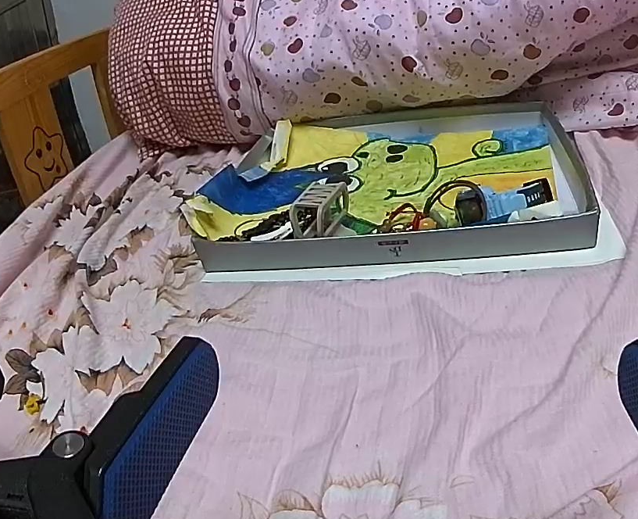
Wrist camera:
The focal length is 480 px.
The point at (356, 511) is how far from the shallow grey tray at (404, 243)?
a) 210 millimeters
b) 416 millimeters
a) 210 millimeters
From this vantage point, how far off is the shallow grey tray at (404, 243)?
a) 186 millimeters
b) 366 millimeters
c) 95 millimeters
b) 366 millimeters
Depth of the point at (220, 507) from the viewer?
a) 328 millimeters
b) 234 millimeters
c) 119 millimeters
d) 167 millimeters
b) 234 millimeters
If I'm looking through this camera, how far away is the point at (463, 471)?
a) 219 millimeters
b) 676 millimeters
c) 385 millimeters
a) 219 millimeters
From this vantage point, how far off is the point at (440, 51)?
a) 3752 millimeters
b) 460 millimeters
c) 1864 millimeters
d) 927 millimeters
b) 460 millimeters
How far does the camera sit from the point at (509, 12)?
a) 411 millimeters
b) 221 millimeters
a) 411 millimeters
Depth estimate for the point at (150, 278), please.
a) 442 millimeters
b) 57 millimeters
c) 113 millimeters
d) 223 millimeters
a) 442 millimeters
